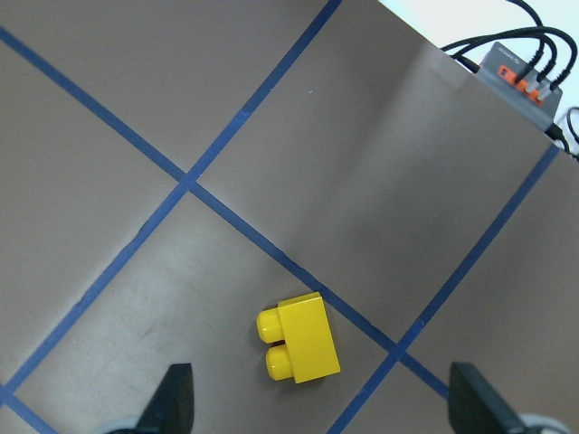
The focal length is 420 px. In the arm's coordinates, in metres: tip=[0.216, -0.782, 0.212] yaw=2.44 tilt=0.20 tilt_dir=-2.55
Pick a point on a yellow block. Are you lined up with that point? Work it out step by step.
Yellow block: at (306, 356)
Spot straight below the gripper: (297, 308)
Gap right in the picture: about 0.006 m
Gap up in the picture: about -0.040 m
Picture right, in the arm's axes = (cos(yaw), sin(yaw)) = (cos(2.44), sin(2.44)) = (-0.764, 0.645)
Picture up, in the arm's axes = (-sin(yaw), cos(yaw)) = (-0.645, -0.764)
Move = gap right * picture right + gap up * picture up = 0.006 * (-0.764, 0.645) + (-0.040) * (-0.645, -0.764) = (0.021, 0.034) m
New position = tip + move = (0.216, -0.782) + (0.021, 0.034) = (0.237, -0.748) m
Length of the move = sqrt(0.021^2 + 0.034^2) = 0.040 m
Lined up (within 0.02 m)? 0.040 >= 0.02, so no
